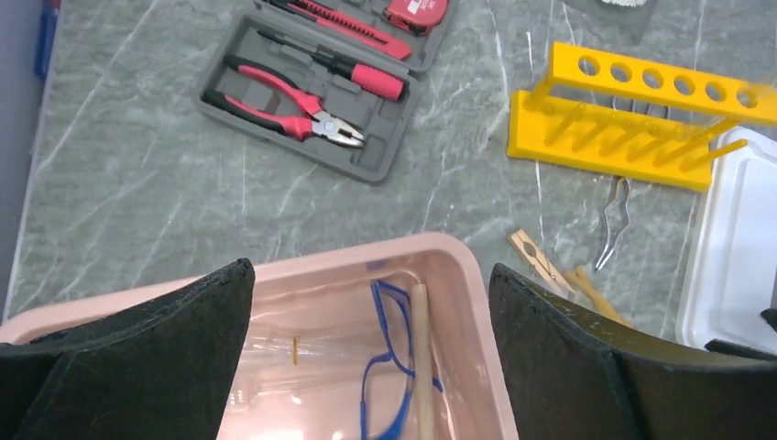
If I poke the yellow test-tube rack near (632, 148) on its left side, will it slide toward the centre of the photo?
No.
Rotating the image by a full turn, which half holds the yellow test-tube rack near (632, 148), right or left?
Right.
